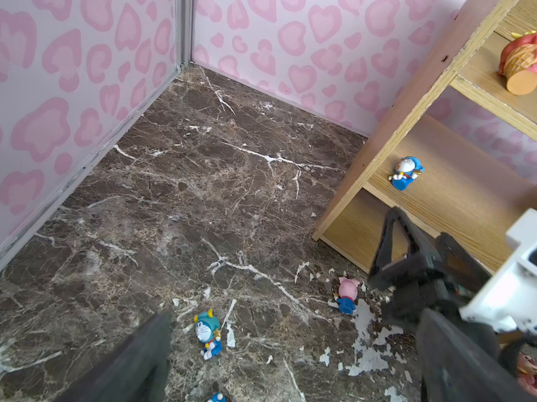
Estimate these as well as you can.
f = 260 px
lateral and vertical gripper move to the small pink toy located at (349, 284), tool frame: right by 8.5 cm; down by 23.9 cm
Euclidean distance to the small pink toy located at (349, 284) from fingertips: 34.6 cm
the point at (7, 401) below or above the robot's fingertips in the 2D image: below
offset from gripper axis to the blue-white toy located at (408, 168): right by 15.0 cm; down by 5.7 cm
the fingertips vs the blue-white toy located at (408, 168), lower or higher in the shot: lower
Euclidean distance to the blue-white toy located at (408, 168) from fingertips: 29.7 cm
